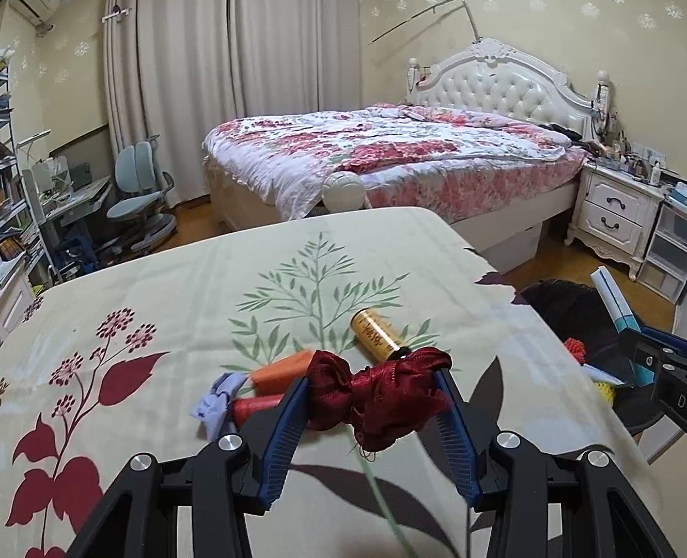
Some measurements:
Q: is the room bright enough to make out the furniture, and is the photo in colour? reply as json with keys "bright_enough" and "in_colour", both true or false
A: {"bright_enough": true, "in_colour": true}
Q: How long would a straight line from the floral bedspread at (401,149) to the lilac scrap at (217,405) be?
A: About 0.851 m.
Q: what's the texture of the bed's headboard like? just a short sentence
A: the headboard is padded and tufted with buttons.
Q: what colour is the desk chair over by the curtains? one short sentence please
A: the desk chair is a pale grey-blue.
